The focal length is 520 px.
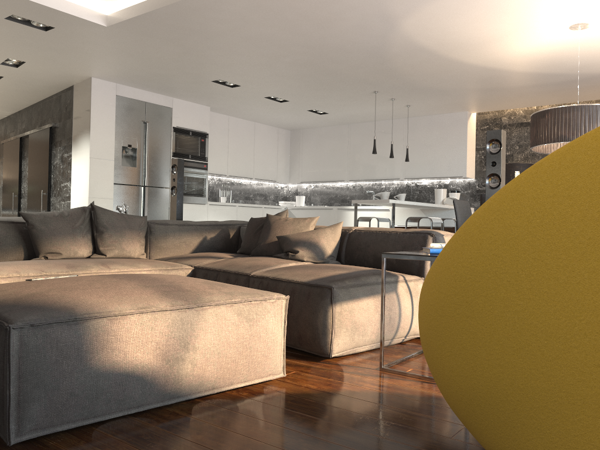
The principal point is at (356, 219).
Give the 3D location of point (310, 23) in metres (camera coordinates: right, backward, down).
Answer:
(-0.42, -4.65, -1.77)

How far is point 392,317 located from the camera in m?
2.88

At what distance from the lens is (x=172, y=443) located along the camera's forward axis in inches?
63.4

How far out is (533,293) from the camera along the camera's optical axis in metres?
0.93

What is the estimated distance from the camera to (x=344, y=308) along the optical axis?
2.62 meters

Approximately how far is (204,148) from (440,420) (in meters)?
7.04

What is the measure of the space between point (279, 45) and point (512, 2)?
233 cm

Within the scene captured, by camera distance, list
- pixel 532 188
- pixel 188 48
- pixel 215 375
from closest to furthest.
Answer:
pixel 532 188
pixel 215 375
pixel 188 48

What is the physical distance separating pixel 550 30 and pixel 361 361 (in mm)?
3649

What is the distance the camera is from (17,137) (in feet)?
28.3

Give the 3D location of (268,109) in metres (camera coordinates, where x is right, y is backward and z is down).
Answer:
(-1.41, -8.23, -1.77)

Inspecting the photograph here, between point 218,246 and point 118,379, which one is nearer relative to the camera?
point 118,379

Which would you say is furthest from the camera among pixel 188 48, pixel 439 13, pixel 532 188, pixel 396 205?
pixel 396 205

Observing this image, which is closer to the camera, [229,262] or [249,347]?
[249,347]

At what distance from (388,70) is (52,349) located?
5.11 m

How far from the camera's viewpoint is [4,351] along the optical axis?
4.99 feet

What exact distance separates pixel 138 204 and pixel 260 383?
5.65m

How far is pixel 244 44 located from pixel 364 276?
3.42 metres

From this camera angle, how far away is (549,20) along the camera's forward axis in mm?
4464

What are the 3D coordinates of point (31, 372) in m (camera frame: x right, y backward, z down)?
(-0.97, -1.53, 0.46)

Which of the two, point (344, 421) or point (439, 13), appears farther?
point (439, 13)

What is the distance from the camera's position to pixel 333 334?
2.58 metres

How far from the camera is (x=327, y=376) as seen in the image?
7.71ft
